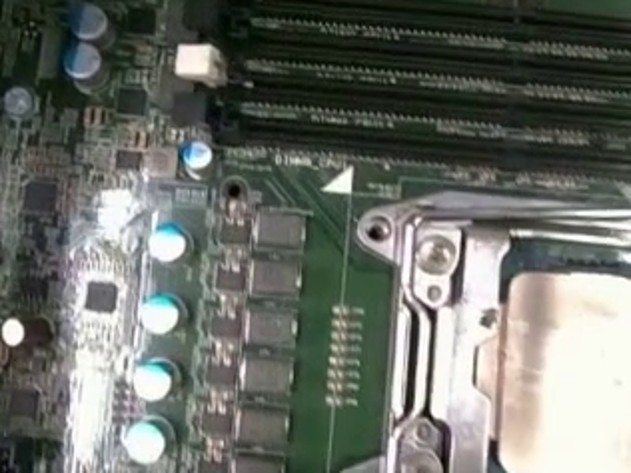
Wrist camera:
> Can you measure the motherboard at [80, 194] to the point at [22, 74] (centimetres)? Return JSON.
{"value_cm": 3.1}
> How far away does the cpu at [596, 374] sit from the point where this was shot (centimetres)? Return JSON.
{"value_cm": 16.8}
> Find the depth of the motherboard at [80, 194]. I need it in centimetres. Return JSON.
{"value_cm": 17.8}
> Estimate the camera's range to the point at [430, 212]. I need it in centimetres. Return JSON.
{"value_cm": 17.6}
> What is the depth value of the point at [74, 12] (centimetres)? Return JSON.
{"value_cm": 17.4}
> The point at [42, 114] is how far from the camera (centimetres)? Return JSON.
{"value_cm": 18.0}
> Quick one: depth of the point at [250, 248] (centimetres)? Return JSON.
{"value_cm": 17.6}
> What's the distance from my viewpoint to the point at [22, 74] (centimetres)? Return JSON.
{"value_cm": 18.1}
